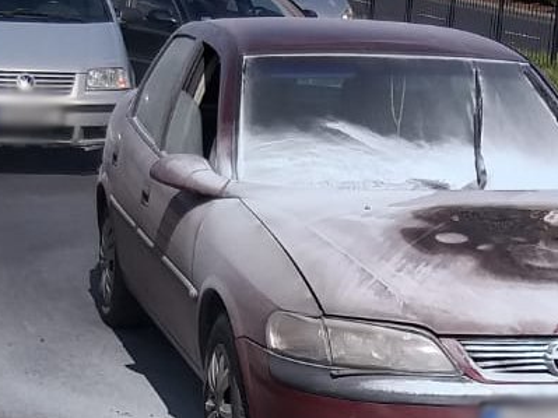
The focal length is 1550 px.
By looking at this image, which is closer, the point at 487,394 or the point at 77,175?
the point at 487,394

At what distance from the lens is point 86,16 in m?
13.2

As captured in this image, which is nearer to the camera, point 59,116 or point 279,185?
point 279,185

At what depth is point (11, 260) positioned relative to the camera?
948cm

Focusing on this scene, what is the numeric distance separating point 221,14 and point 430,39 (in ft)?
33.4

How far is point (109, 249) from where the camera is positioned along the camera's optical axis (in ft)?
25.7

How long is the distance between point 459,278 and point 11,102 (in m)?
7.67

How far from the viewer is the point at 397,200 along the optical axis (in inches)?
229

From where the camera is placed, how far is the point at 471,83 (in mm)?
6590

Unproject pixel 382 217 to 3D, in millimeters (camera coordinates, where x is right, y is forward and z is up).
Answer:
(372, 5569, -30)

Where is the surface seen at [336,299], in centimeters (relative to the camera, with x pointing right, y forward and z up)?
(18, 494, -29)

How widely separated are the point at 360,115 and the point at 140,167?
121 centimetres

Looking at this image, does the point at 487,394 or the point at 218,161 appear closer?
the point at 487,394

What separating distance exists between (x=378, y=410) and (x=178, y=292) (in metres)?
1.53

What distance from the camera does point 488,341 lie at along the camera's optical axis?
15.8ft

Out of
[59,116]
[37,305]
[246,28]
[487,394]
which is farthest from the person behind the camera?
[59,116]

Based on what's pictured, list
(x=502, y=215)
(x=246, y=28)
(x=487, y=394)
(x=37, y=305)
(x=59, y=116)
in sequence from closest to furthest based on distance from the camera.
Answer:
1. (x=487, y=394)
2. (x=502, y=215)
3. (x=246, y=28)
4. (x=37, y=305)
5. (x=59, y=116)

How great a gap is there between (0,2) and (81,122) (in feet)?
5.21

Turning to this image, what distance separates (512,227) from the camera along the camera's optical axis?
5.49 m

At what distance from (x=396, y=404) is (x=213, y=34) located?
2644mm

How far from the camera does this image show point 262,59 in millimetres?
6504

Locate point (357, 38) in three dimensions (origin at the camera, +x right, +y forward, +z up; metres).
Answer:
(0.34, 6.71, 0.74)

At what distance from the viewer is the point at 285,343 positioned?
497 centimetres
